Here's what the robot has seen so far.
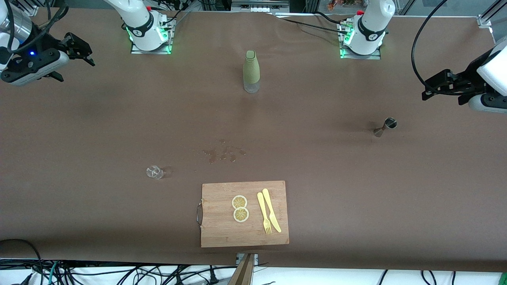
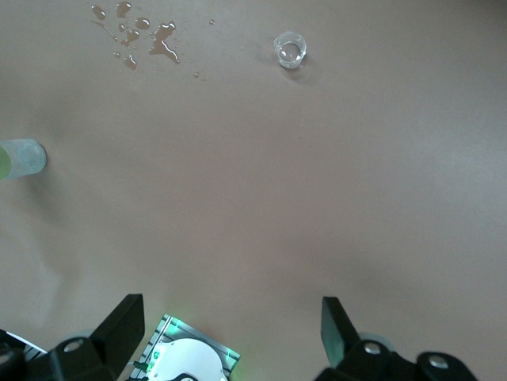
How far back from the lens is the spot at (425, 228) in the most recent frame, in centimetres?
57.8 centimeters
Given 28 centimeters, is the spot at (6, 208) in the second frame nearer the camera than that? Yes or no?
No
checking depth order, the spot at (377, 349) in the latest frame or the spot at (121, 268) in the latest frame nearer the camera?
The spot at (377, 349) in the latest frame
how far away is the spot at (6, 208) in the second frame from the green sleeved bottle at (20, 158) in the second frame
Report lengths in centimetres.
17.2 centimeters
